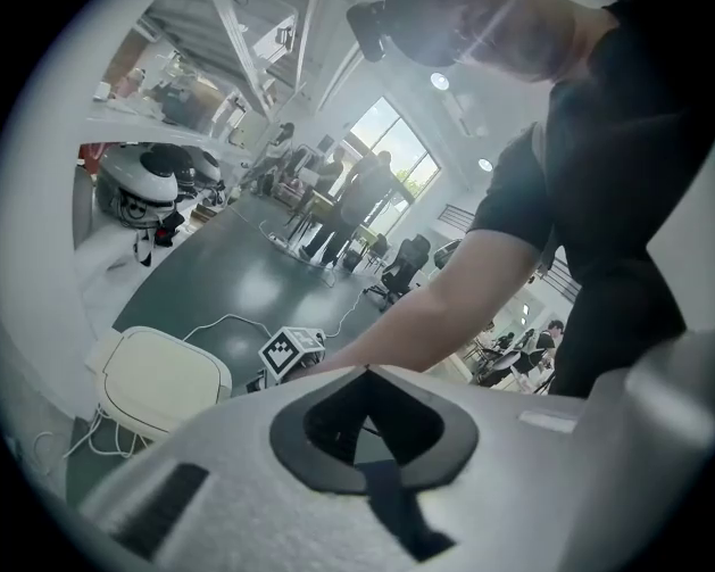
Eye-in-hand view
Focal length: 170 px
estimated depth of pixel <315, 206>: 2.08 metres
pixel <365, 309> distance to camera: 1.95 metres
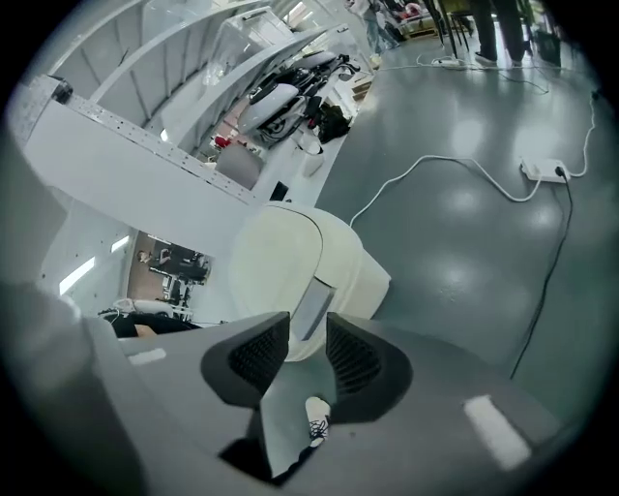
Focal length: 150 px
estimated depth of pixel <353, 155>: 0.74 metres
pixel <312, 123> distance to camera: 0.61 metres
